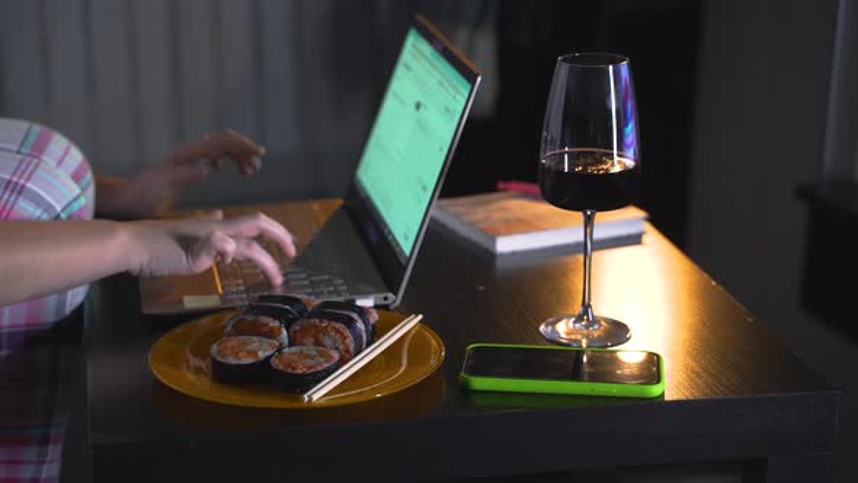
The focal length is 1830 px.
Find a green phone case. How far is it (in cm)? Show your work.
Pixel: (556, 383)
Endpoints: (460, 373), (663, 384)
Size in pixels = √((663 - 460)² + (384 - 373)²) = 203 px
True size ≈ 14.2 cm
Depth = focal length · true size / size in pixels = 1830 · 14.2 / 203 = 128.0 cm
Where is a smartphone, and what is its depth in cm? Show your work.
Pixel: (562, 370)
Endpoints: (463, 365), (663, 376)
Size in pixels = √((663 - 463)² + (376 - 365)²) = 200 px
True size ≈ 14.2 cm
Depth = focal length · true size / size in pixels = 1830 · 14.2 / 200 = 129.9 cm
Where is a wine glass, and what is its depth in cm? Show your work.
Pixel: (589, 169)
Endpoints: (583, 346), (592, 53)
Size in pixels = √((592 - 583)² + (346 - 53)²) = 293 px
True size ≈ 21.3 cm
Depth = focal length · true size / size in pixels = 1830 · 21.3 / 293 = 133.0 cm
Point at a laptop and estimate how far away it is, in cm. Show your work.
Pixel: (373, 198)
Endpoints: (143, 312), (477, 76)
Size in pixels = √((477 - 143)² + (312 - 76)²) = 409 px
True size ≈ 34.6 cm
Depth = focal length · true size / size in pixels = 1830 · 34.6 / 409 = 154.8 cm
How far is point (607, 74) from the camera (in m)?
1.313
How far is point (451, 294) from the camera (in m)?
1.492
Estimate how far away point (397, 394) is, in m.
1.283
